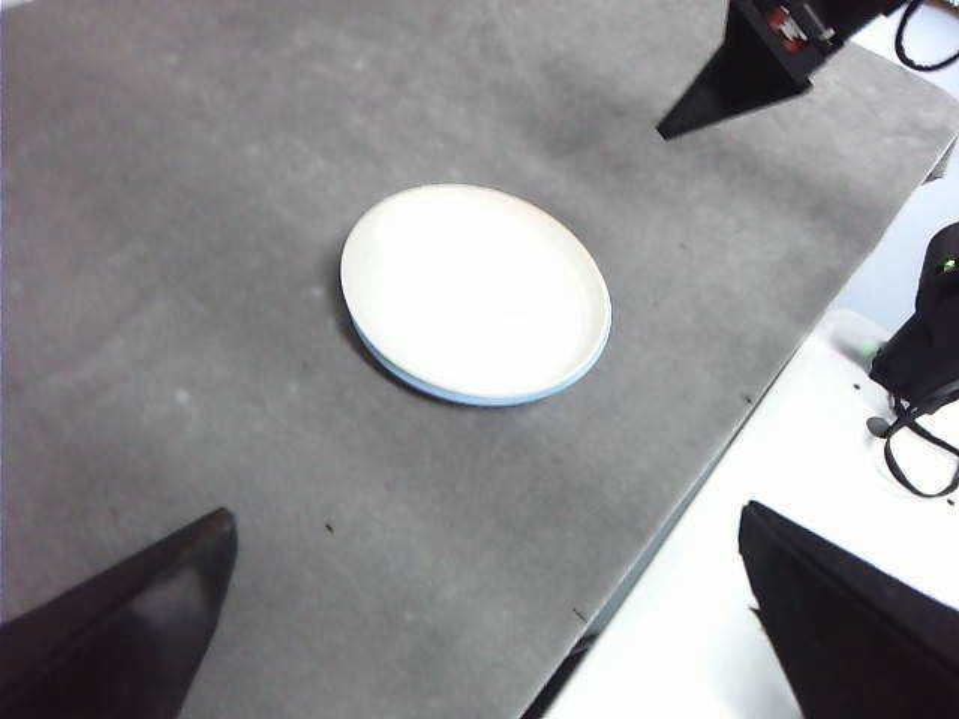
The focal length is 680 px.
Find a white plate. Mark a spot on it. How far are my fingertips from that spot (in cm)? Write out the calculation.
Where the fingertips would meet: pixel (496, 523), depth ≈ 12.3 cm
White plate: pixel (477, 292), depth ≈ 52.8 cm
Forward = object depth − fingertip depth = 52.8 − 12.3 = 40.5 cm
Right of the fingertips ≈ -1.2 cm
Down from the fingertips ≈ -8.2 cm
Total distance = √(forward² + right² + down²) = √(40.5² + (-1.2)² + (-8.2)²) = 41.3 cm
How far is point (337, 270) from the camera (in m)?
0.54
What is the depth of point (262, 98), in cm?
64.1
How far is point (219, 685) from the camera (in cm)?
35.8
